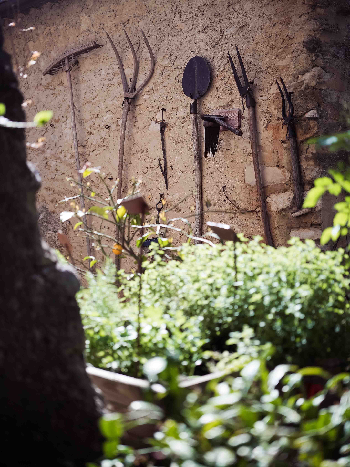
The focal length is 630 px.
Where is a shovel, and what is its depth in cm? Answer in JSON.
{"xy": [195, 91], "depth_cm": 421.7}
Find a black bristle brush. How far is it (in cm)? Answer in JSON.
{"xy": [214, 132], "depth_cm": 415.8}
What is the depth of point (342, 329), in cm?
241.3
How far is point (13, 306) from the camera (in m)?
2.189
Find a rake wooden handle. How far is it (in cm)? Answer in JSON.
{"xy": [77, 154], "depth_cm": 485.8}
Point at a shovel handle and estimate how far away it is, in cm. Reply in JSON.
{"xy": [196, 173], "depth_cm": 421.3}
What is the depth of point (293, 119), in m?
3.861
